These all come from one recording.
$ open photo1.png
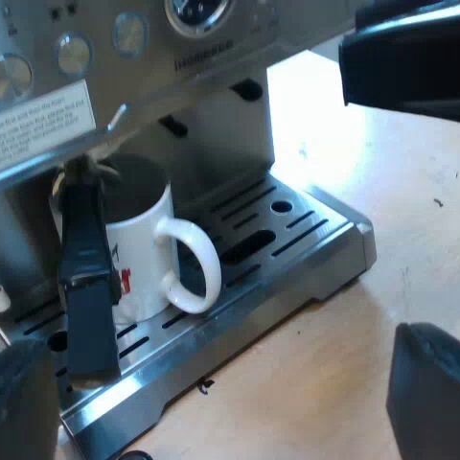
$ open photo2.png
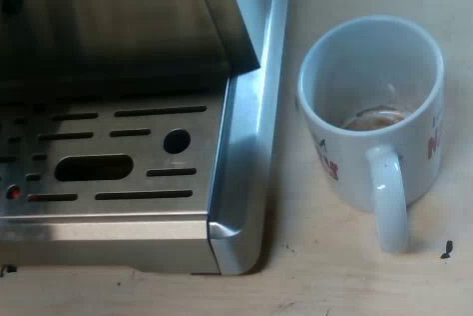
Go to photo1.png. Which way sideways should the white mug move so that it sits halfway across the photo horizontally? right
